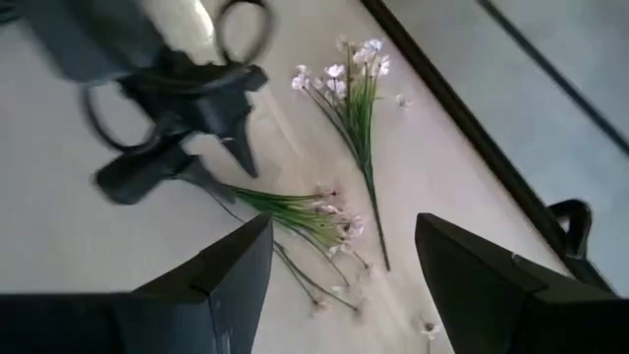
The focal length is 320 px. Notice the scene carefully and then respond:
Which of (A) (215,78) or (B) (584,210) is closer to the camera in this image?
(A) (215,78)

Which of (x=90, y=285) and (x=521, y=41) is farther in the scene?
(x=521, y=41)

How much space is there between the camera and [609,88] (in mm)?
1529

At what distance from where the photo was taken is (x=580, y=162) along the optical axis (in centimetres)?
138.4

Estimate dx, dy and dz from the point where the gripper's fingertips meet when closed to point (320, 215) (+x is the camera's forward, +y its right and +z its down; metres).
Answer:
(0.308, 0.000, 0.036)

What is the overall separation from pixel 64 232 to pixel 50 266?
0.140 feet

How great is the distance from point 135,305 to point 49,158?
52.8cm

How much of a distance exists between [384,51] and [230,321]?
52.3 cm

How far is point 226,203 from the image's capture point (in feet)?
1.390

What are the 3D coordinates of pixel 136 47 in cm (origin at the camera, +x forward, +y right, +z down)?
(19.5, -10.9, -7.8)

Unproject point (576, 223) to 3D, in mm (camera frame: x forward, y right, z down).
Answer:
(414, 344, 65)

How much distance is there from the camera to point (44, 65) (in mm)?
488

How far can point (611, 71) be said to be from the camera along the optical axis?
1563mm

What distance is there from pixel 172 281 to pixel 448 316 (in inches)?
2.76

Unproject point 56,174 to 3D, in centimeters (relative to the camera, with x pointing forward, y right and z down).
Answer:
(43.1, -34.9, 0.1)

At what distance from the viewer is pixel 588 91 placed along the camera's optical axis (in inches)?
59.73

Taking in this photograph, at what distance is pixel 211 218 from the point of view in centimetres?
41.7

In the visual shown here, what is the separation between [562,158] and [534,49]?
23.69 inches

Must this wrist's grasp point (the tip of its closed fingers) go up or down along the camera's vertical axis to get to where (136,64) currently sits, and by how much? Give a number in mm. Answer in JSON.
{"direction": "up", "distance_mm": 87}

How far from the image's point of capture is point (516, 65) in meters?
1.565

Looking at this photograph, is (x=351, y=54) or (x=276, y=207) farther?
(x=351, y=54)

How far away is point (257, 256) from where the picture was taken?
8.3cm

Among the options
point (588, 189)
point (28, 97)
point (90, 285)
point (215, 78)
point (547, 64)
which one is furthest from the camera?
point (547, 64)

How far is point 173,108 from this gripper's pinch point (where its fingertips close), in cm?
21.4

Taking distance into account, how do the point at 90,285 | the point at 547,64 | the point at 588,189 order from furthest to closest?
1. the point at 547,64
2. the point at 588,189
3. the point at 90,285

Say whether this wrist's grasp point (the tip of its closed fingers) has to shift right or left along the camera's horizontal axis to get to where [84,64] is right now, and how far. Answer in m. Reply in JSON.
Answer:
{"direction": "left", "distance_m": 0.145}

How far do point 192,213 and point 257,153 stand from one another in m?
0.118
